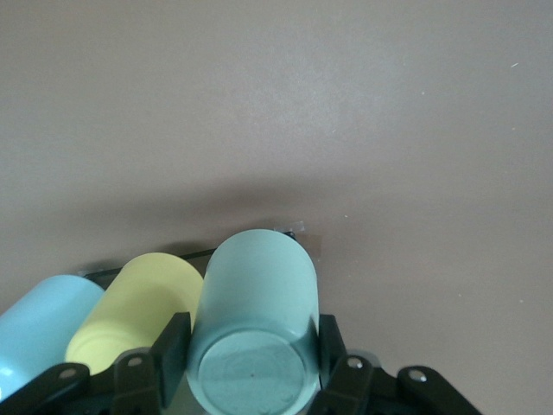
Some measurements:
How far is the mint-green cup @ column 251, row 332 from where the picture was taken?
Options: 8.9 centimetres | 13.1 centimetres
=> 13.1 centimetres
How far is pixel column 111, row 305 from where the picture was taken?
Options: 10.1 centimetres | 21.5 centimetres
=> 21.5 centimetres
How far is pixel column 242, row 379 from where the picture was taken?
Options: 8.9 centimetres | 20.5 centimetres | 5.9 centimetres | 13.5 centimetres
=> 13.5 centimetres
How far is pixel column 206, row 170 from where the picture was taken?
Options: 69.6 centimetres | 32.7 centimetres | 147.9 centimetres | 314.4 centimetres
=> 32.7 centimetres
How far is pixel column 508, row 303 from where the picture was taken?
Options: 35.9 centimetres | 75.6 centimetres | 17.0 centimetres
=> 35.9 centimetres
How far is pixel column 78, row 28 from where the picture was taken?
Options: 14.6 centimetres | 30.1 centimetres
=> 30.1 centimetres
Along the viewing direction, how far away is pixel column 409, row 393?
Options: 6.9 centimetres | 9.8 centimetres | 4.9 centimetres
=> 9.8 centimetres
